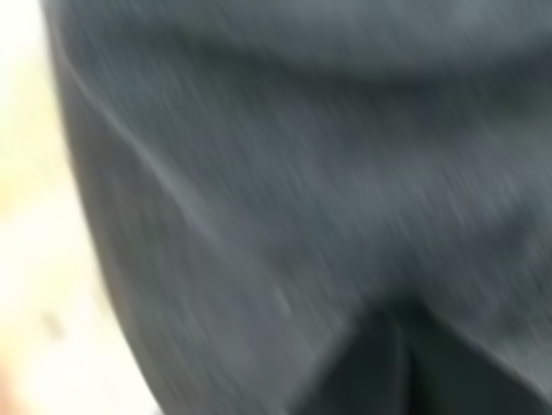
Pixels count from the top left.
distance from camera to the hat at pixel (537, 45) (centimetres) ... 11
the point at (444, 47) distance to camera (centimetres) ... 11
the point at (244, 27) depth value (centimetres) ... 10
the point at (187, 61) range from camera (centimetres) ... 10
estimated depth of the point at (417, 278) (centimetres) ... 11
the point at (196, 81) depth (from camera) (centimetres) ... 10
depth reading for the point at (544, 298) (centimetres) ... 12
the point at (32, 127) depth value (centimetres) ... 18
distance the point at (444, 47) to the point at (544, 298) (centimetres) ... 5
